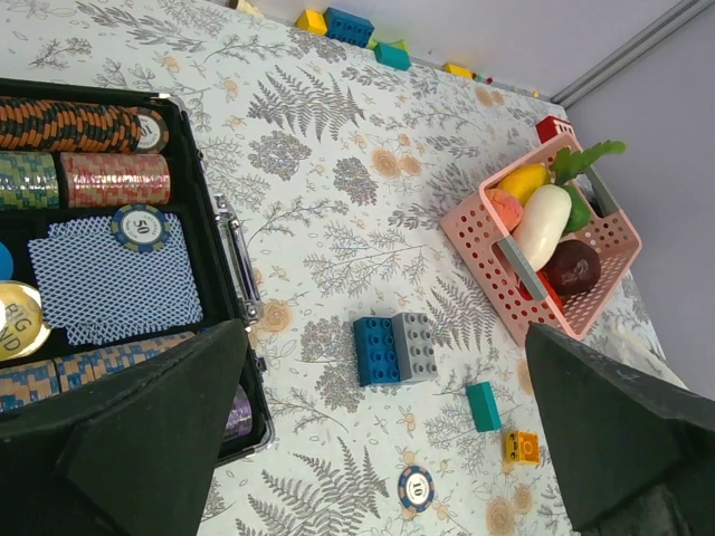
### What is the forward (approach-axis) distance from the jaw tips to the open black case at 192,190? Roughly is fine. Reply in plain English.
The forward offset of the open black case at 192,190 from the gripper's fingertips along the tool axis is 21 cm.

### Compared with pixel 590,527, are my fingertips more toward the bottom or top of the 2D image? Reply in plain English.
The fingertips are closer to the top edge than pixel 590,527.

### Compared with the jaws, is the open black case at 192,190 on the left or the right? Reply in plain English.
In this image, the open black case at 192,190 sits on the gripper's left.

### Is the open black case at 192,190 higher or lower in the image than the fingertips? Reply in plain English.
In the image, the open black case at 192,190 appears higher than the fingertips.

